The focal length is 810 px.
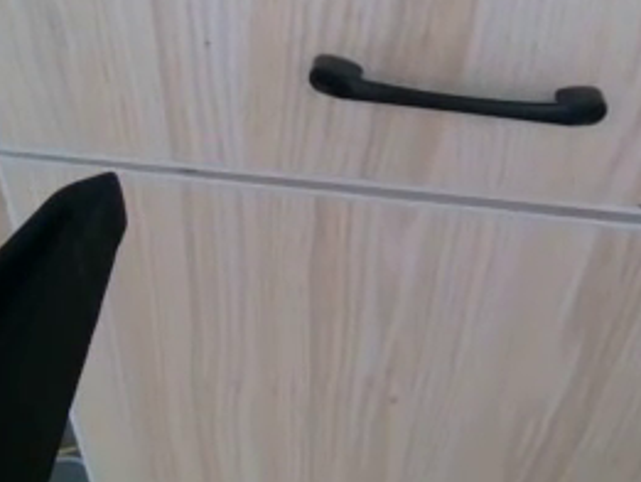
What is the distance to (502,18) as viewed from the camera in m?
0.332

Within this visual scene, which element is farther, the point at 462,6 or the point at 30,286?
the point at 462,6

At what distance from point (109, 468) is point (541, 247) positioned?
367 mm

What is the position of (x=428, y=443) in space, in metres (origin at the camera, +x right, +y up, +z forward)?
(0.073, -0.135, 0.545)

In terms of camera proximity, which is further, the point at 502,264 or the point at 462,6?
the point at 502,264

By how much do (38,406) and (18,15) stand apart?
301 mm

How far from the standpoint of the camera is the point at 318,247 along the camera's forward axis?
43.3cm

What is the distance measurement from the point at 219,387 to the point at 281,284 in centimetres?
10.7

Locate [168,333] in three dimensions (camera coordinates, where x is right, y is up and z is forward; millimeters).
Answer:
(-89, -55, 496)

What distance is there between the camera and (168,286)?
46.8cm

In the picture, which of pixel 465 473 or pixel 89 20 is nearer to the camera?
pixel 89 20

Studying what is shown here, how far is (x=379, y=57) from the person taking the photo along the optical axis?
1.155ft

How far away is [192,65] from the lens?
367 mm

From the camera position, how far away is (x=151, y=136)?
1.301ft

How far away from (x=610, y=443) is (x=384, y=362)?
0.537ft

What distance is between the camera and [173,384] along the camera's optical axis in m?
0.532

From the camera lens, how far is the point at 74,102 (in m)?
0.388
